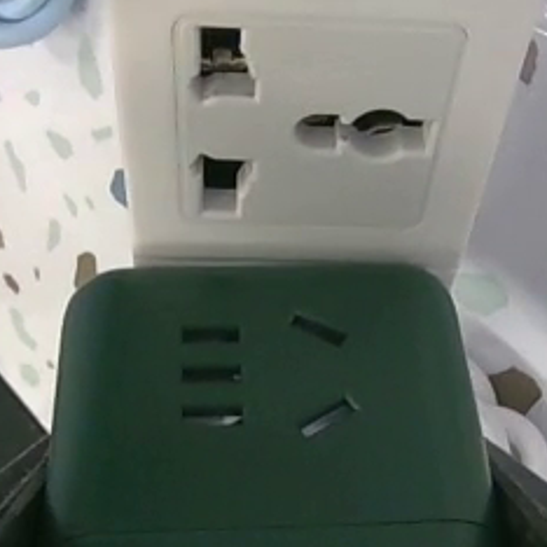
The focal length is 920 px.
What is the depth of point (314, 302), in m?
0.12
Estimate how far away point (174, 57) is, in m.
0.10
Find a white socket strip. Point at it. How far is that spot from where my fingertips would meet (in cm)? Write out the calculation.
Where the fingertips would meet: at (274, 457), depth ~ 14.9 cm
White socket strip: at (319, 38), depth ~ 10.2 cm
Forward = object depth - fingertip depth = 10.2 - 14.9 = -4.7 cm
Right of the fingertips ~ 0.5 cm
Down from the fingertips ~ -5.2 cm
Straight-line distance = sqrt(forward**2 + right**2 + down**2) = sqrt((-4.7)**2 + 0.5**2 + (-5.2)**2) = 7.0 cm
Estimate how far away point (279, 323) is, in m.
0.12
